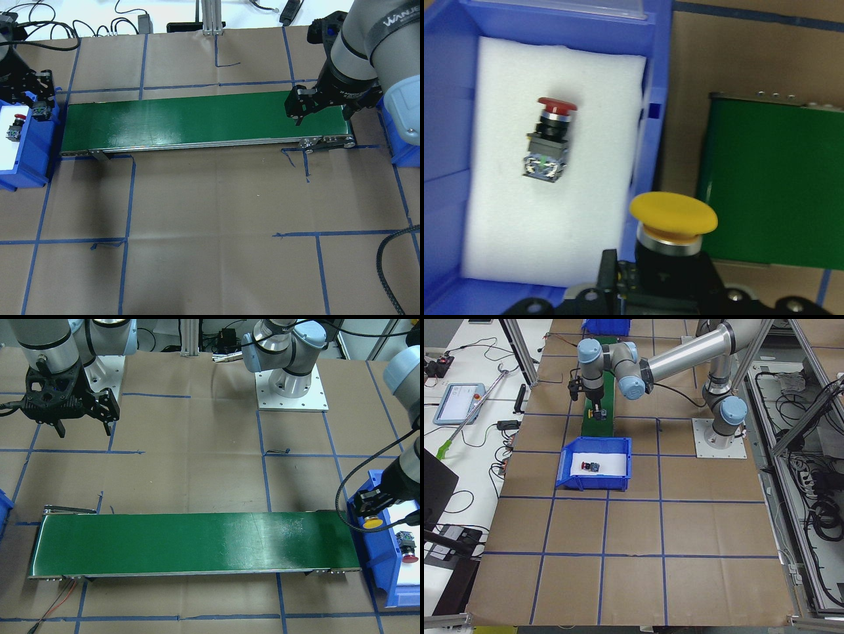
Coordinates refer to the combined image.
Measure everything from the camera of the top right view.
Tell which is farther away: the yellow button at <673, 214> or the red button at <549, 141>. the red button
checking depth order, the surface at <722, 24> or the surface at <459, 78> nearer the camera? the surface at <459, 78>
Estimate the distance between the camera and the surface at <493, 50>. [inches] 12.1 inches
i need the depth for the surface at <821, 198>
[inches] 12.0 inches
